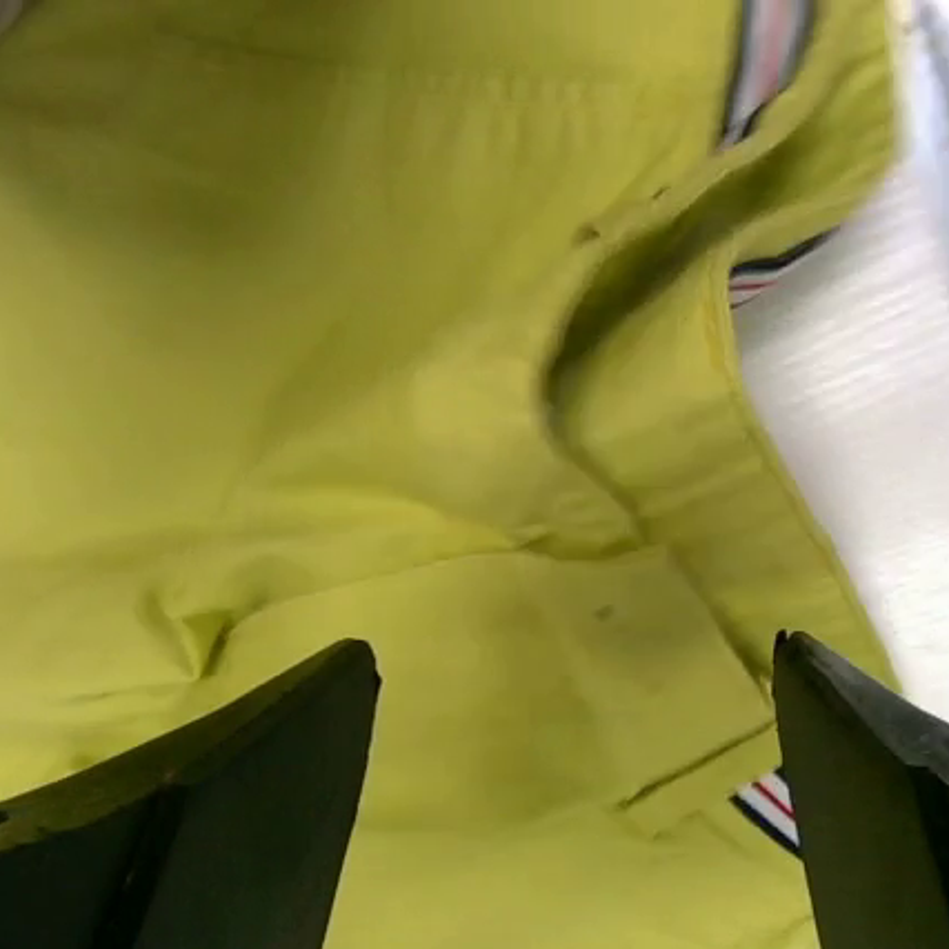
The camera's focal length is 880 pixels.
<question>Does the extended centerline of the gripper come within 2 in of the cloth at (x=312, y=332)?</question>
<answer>no</answer>
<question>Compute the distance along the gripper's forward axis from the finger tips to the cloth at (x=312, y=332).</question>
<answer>In the gripper's forward direction, the gap from the tips to the cloth at (x=312, y=332) measures 0.133 m.</answer>
